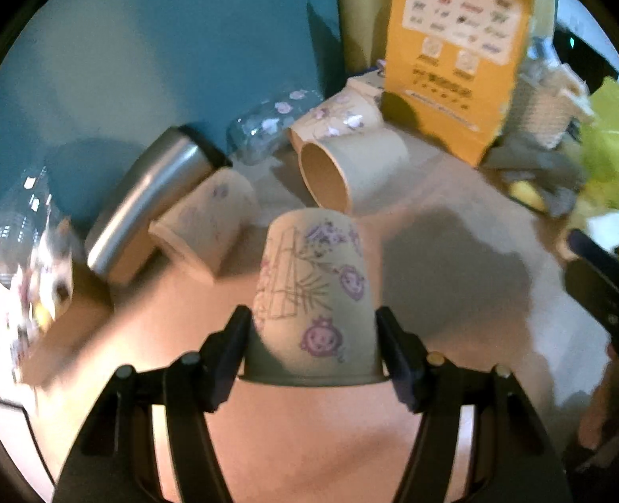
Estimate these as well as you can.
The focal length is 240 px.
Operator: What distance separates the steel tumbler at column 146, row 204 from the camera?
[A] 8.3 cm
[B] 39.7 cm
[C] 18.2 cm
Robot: [C]
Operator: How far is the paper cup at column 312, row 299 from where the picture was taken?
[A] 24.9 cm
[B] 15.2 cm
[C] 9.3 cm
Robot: [C]
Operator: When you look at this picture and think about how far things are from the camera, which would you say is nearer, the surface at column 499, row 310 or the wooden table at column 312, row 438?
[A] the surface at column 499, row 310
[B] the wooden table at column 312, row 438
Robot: [B]
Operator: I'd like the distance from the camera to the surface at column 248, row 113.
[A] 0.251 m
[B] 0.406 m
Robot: [A]
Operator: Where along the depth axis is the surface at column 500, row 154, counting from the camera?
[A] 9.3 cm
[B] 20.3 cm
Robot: [B]
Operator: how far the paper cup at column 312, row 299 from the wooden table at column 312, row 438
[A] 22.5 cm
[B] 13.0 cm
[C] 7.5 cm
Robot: [B]
